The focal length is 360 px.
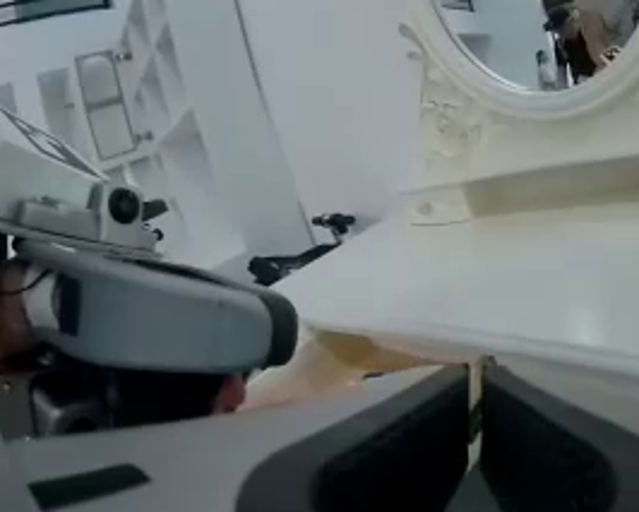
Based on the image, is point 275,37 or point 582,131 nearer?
point 582,131

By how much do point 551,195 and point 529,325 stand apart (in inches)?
14.61

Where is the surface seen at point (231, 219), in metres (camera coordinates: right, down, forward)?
(-0.300, -0.117, 1.319)

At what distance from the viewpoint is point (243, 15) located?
3.998ft

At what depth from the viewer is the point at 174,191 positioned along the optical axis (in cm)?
188.7

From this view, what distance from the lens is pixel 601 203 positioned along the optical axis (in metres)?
0.44

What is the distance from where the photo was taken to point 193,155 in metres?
1.89

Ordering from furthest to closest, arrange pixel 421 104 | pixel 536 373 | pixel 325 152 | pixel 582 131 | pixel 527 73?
pixel 325 152, pixel 421 104, pixel 527 73, pixel 582 131, pixel 536 373

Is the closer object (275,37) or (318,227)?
(275,37)

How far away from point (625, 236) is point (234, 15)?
141.2 centimetres

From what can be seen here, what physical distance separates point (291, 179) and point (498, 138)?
2.922 feet

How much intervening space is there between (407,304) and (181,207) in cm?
168.1

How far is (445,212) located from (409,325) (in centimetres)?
32.8

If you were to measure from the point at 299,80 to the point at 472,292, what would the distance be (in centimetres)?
93.6

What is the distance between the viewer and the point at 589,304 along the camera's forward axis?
271mm

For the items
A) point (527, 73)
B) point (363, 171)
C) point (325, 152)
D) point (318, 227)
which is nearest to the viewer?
point (527, 73)

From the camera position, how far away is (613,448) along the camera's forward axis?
0.180 ft

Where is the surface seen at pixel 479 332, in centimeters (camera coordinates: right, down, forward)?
(14.7, 7.9, 32.8)

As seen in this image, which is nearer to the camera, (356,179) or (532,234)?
(532,234)

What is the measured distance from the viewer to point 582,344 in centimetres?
23.5

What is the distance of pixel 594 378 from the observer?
0.23 meters

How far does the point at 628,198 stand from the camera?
40.2 centimetres

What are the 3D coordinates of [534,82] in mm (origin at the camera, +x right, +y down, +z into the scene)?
(367, -315, 523)
